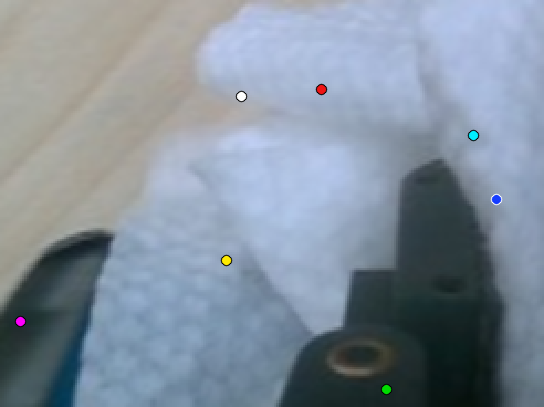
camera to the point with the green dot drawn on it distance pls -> 0.065 m.
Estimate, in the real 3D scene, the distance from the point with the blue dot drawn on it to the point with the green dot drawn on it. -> 0.033 m.
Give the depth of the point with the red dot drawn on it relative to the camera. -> 0.111 m.
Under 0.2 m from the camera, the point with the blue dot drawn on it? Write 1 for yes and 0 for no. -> 1
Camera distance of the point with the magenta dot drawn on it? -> 0.099 m.
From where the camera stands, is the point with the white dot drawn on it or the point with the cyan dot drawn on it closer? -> The point with the cyan dot drawn on it.
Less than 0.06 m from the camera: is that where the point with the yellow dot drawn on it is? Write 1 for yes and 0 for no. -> 0
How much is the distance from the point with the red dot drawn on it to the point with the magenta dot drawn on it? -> 0.046 m.
